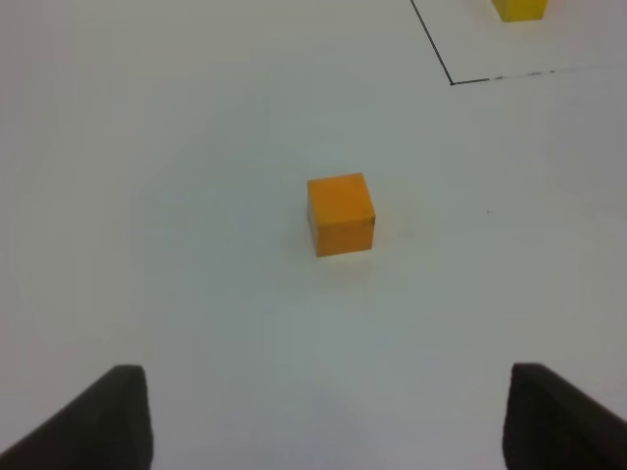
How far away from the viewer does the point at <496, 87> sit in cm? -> 54.2
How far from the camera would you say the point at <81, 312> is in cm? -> 40.1
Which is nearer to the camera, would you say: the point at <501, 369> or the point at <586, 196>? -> point at <501, 369>
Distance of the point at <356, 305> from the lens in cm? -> 40.5
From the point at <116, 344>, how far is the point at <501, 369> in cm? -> 24.6
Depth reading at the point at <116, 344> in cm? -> 38.7
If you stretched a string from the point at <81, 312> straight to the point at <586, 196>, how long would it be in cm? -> 38.0
